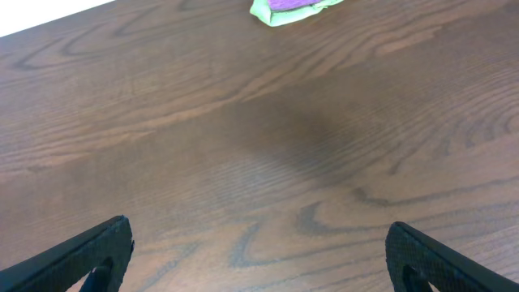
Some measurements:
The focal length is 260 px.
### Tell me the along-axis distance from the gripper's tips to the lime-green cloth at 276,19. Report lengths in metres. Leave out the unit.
0.437

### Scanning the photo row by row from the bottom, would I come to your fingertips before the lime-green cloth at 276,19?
yes

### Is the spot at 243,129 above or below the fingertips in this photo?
above

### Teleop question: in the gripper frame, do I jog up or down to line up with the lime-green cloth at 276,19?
up

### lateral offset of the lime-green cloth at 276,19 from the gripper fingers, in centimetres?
right: 3.2

